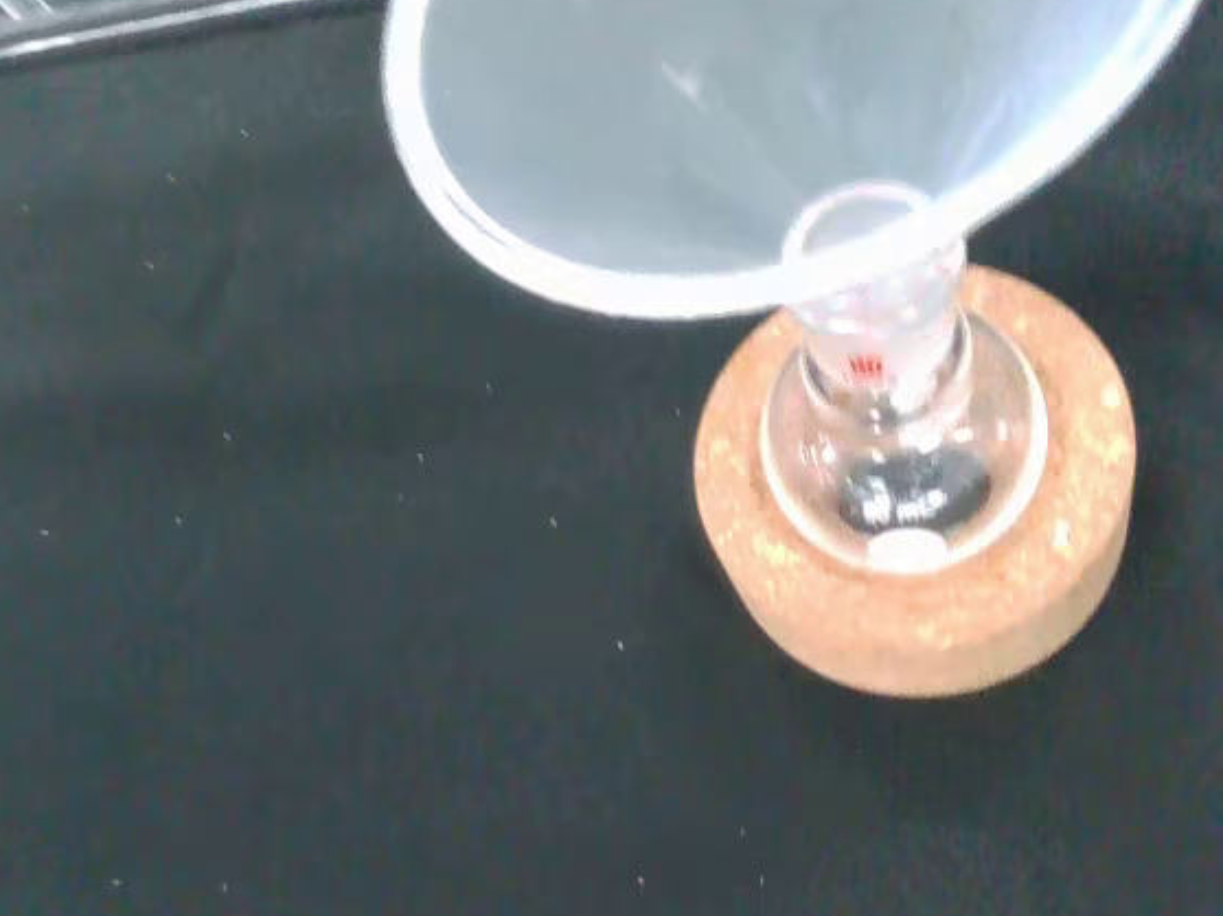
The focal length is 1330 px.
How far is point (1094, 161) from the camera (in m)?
0.287
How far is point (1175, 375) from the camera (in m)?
0.263
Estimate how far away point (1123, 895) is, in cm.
23.2
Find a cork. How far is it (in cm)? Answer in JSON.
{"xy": [963, 630], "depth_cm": 23.0}
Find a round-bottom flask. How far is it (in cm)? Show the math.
Pixel: (904, 428)
Edges: (768, 477), (1030, 372)
Span in the image = √((1030 - 768)² + (477 - 372)²) = 282 px
Physical span ≈ 4.8 cm
Distance = focal length · physical span / span in the image = 1330 · 4.8 / 282 = 22.6 cm
